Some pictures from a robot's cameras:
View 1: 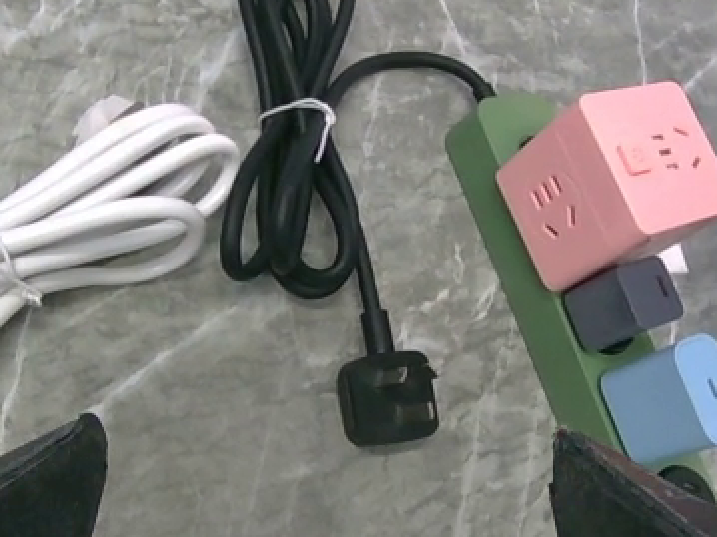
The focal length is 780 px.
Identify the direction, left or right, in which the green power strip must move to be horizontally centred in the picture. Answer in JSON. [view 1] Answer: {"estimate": "left"}
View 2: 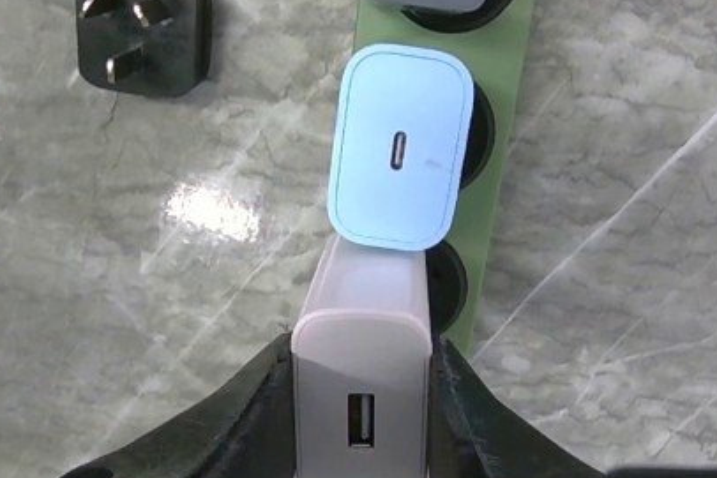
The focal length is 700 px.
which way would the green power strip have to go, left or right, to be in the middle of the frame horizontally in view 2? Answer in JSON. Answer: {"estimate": "left"}
